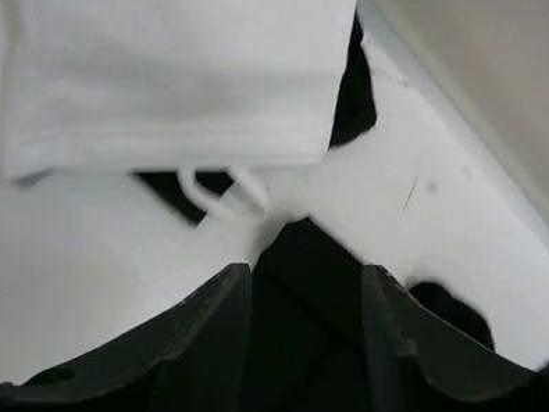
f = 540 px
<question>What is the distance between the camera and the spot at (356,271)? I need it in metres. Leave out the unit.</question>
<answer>0.301</answer>
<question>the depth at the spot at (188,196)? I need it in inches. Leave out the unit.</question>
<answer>10.7</answer>
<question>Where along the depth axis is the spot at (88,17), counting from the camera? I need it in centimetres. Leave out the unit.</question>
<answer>20.6</answer>
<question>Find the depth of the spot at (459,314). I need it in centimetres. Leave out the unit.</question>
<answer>31.4</answer>
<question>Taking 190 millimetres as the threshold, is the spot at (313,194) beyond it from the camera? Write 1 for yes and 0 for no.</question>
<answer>1</answer>
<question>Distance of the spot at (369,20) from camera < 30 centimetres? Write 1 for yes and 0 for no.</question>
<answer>0</answer>
